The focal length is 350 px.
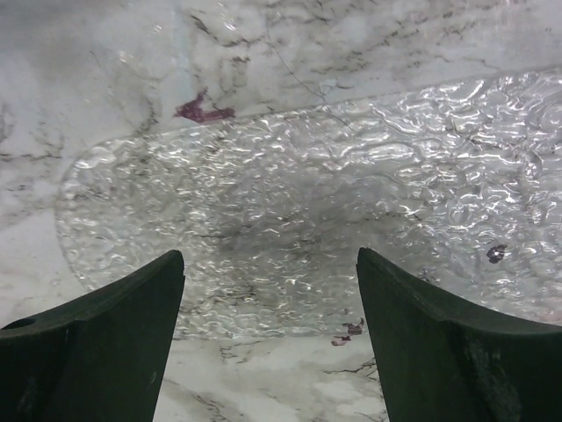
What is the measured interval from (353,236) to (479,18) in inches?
3.89

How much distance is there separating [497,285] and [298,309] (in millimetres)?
98

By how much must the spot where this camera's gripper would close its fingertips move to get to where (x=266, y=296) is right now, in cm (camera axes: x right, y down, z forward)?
(-0.3, 2.5, 3.5)

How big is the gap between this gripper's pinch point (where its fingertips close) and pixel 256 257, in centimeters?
2.9

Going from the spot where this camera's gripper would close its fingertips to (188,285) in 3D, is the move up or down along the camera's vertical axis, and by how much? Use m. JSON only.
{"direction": "down", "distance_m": 0.020}

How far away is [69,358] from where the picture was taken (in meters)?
0.070

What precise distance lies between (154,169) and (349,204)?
0.095 m

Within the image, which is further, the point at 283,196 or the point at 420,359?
the point at 283,196

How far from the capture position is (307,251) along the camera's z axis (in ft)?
0.560

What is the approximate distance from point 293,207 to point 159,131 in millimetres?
72

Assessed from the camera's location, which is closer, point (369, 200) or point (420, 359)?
point (420, 359)

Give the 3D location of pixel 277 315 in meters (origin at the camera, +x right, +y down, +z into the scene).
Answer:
(-0.003, 0.056, 0.188)

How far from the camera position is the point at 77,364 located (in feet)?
0.239

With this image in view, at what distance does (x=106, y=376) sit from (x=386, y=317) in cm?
8.1

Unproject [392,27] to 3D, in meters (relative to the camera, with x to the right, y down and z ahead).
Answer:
(0.042, -0.071, 0.130)

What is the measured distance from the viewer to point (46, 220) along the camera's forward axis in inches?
7.49

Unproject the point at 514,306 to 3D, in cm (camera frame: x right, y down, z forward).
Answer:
(11.1, 4.5, 16.3)

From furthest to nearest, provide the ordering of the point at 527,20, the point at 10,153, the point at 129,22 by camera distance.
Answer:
the point at 10,153
the point at 129,22
the point at 527,20

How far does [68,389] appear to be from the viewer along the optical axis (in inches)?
2.76

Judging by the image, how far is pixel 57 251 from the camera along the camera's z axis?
0.197 metres

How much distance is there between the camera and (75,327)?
73mm

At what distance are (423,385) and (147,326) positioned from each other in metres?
0.082

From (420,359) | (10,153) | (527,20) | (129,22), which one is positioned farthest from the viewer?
(10,153)

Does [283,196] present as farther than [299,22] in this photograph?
Yes

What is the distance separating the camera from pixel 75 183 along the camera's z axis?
0.585 ft

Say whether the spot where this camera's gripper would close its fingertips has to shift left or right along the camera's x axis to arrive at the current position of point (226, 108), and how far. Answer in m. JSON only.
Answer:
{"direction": "left", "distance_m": 0.020}

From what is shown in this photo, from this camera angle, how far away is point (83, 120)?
6.47 inches
